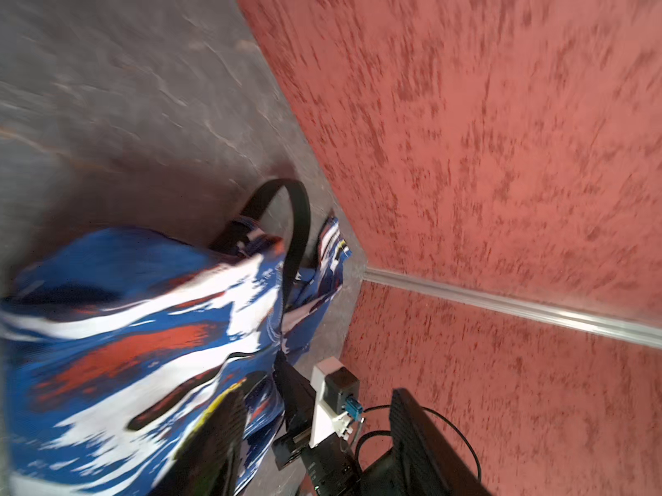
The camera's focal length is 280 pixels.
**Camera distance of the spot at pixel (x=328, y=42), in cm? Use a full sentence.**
Looking through the camera, the spot at pixel (x=328, y=42) is about 35.0 cm away.

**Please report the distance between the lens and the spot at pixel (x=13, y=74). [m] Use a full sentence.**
From the viewpoint of this photo, the spot at pixel (x=13, y=74) is 0.175 m away.

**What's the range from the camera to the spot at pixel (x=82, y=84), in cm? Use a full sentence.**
Looking through the camera, the spot at pixel (x=82, y=84) is about 20.8 cm away.

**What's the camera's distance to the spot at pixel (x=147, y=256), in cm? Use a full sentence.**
The range from the camera to the spot at pixel (x=147, y=256) is 19.0 cm.

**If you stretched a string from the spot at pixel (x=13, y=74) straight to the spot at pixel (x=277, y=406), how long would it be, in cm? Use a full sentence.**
Between the spot at pixel (x=13, y=74) and the spot at pixel (x=277, y=406), the distance is 40.6 cm.

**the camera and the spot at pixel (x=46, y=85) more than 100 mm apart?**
yes

